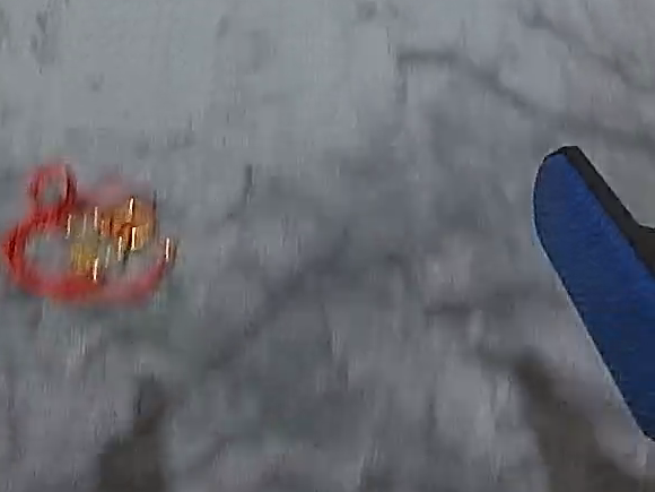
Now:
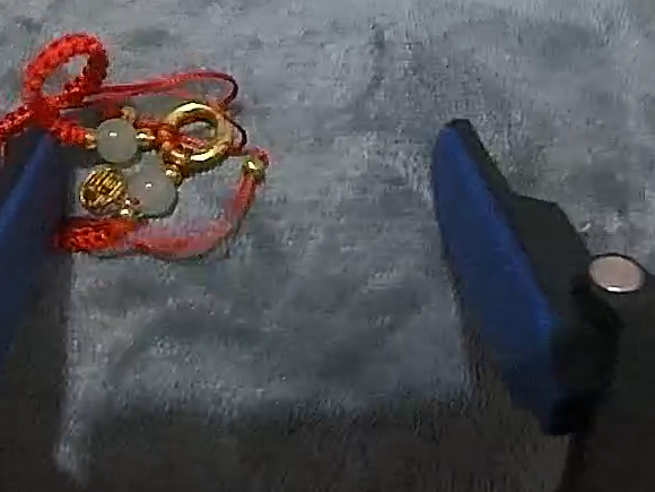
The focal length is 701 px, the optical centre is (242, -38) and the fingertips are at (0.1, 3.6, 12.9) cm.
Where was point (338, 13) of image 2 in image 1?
[225, 156]
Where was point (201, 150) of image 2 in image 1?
[136, 235]
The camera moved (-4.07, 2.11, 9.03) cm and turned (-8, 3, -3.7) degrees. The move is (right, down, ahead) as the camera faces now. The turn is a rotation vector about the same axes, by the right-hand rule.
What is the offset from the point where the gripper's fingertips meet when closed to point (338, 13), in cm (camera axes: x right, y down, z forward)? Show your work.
Same point in image 1: (225, 156)
Lens distortion: small
Without the rotation = (225, 156) rotated by (8, -3, 3.7) degrees = (180, 52)
Disparity in x = 180 − 338 = -158 px
Pixels from centre = 180 − 242 = -62 px
Depth = (focal length × move right − pixels from centre × move ahead) ÷ disparity = (701 × (-4.07) − (-62) × 9.03) ÷ (-158) = (-2853.07 − (-559.86)) ÷ (-158) = -2293.21 ÷ (-158) = 14.5 cm
Right of the camera = (x − centre x) × depth ÷ focal length = (338 − 242) × 14.5 ÷ 701 = 2.0 cm
Down from the camera = (y − centre y) × depth ÷ focal length = (13 − (-38)) × 14.5 ÷ 701 = 1.1 cm
From the fingertips = (right, down, depth) − fingertips = (2.0, 1.1, 14.5) − (0.1, 3.6, 12.9) = (1.9, -2.5, 1.6) cm
Would the fingertips close on that exact spot? no
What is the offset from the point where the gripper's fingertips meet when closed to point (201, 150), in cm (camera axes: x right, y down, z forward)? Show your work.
Same point in image 1: (136, 235)
Lens distortion: too large to triangulate
Depth ≈ 12.1 cm
Right of the camera = (x − centre x) × depth ÷ focal length = (201 − 242) × 12.1 ÷ 701 = -0.7 cm
Down from the camera = (y − centre y) × depth ÷ focal length = (150 − (-38)) × 12.1 ÷ 701 = 3.2 cm
From the fingertips = (right, down, depth) − fingertips = (-0.7, 3.2, 12.1) − (0.1, 3.6, 12.9) = (-0.8, -0.4, -0.8) cm
Would the fingertips close on that exact spot? yes
